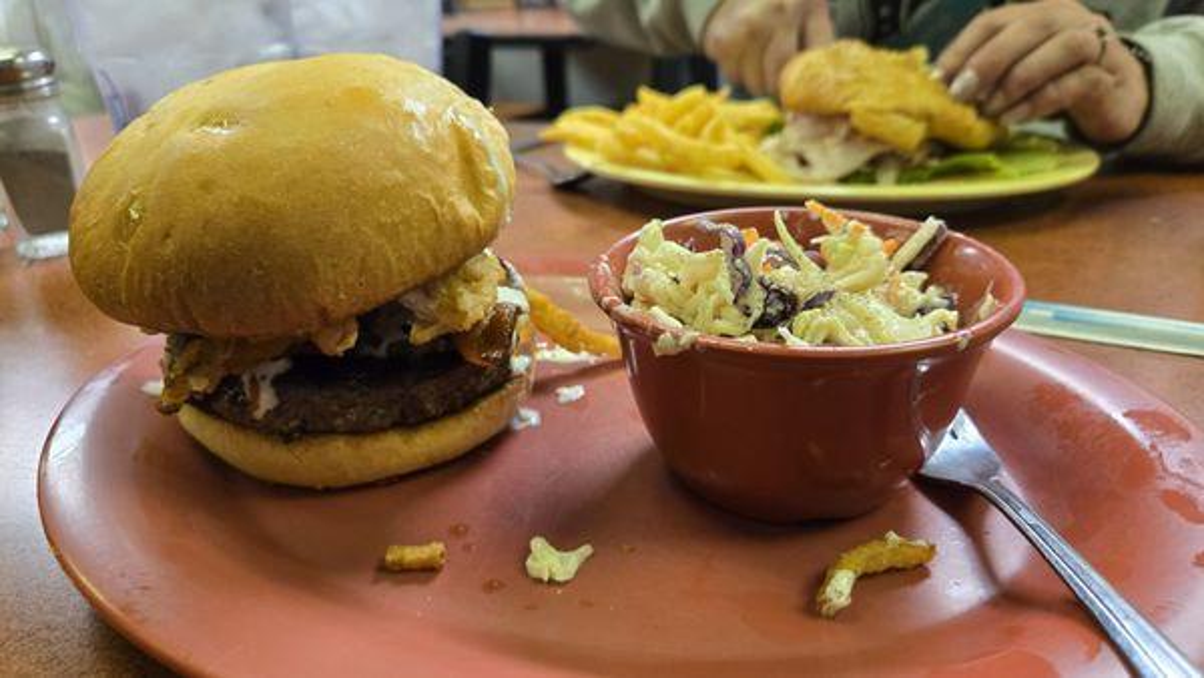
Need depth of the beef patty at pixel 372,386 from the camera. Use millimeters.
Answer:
Somewhere near 379mm.
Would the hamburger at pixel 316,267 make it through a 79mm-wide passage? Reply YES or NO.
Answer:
NO.
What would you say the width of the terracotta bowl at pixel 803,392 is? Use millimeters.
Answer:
97mm wide.
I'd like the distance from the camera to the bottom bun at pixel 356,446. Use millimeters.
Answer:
377mm, roughly.
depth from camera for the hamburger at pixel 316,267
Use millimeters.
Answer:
Approximately 348mm.
